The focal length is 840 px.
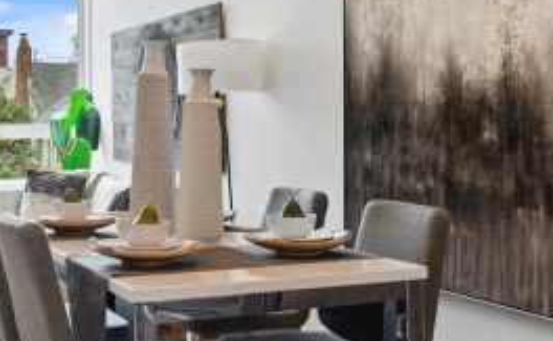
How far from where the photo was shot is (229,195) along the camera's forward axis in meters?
4.59

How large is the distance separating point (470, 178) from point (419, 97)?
0.38m

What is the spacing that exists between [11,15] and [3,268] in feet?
15.0

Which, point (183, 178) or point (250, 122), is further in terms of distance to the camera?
point (250, 122)

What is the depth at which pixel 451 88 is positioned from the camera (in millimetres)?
3038

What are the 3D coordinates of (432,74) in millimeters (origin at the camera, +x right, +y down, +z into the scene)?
(549, -348, 3114)

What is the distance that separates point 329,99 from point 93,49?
11.0 ft

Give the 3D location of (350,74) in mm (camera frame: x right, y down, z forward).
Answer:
(299, -399, 3530)

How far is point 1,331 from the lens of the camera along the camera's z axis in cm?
245

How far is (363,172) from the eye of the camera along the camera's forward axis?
3475mm

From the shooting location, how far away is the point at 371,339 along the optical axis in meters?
2.59

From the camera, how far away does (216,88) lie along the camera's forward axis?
3943mm

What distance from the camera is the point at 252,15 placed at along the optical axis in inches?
168

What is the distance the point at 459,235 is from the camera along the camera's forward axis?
9.99 feet

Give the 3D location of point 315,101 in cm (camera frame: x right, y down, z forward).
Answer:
(17, -31, 385)

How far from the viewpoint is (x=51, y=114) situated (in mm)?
6624

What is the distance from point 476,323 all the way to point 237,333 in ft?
2.84

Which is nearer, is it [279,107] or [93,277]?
[93,277]

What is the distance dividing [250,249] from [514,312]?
1056mm

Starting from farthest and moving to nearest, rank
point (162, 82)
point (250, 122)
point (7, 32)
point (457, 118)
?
point (7, 32), point (250, 122), point (457, 118), point (162, 82)

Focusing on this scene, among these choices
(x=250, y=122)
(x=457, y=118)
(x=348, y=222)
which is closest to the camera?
(x=457, y=118)

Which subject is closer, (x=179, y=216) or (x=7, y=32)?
(x=179, y=216)

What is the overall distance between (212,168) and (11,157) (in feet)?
15.0
